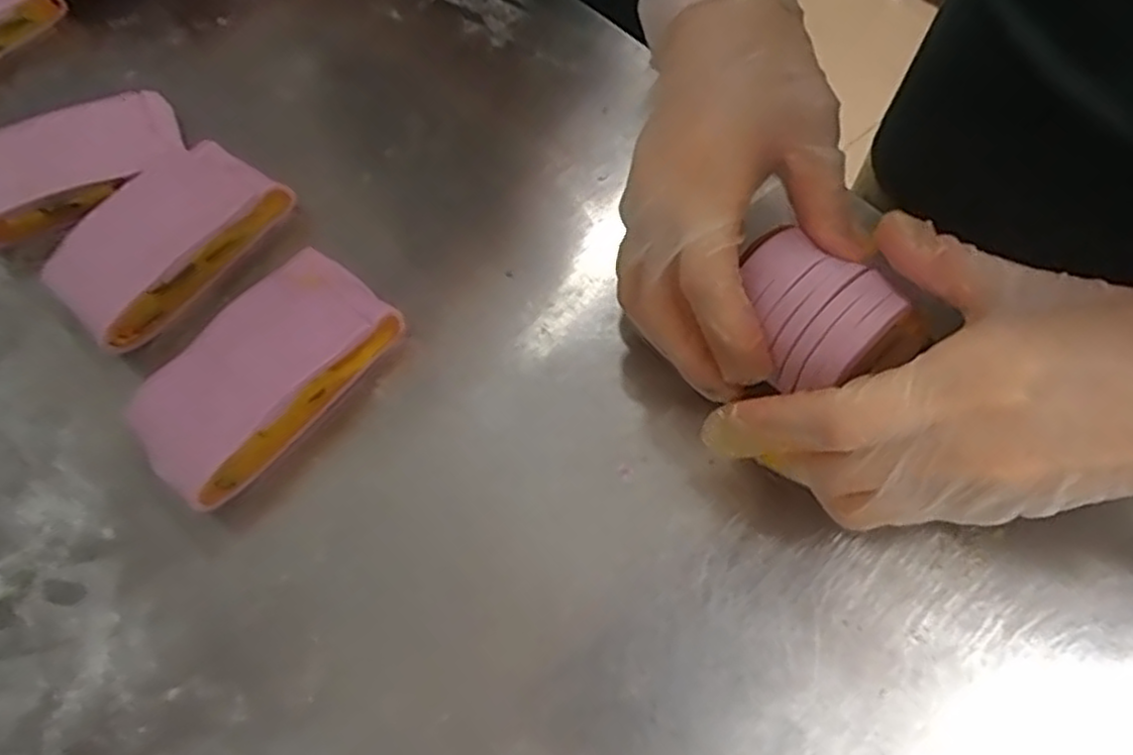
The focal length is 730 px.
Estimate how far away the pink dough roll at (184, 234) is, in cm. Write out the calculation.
Opposite edges: (77, 318), (242, 161)
True size ≈ 10.9 cm
Apparent size = √((242 − 77)² + (318 − 161)²) = 228 px
Distance from the camera = focal length × true size / apparent size = 730 × 10.9 / 228 = 34.9 cm
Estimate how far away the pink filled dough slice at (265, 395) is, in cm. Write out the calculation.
Opposite edges: (155, 472), (363, 283)
True size ≈ 11.9 cm
Apparent size = √((363 − 155)² + (472 − 283)²) = 281 px
Distance from the camera = focal length × true size / apparent size = 730 × 11.9 / 281 = 30.9 cm
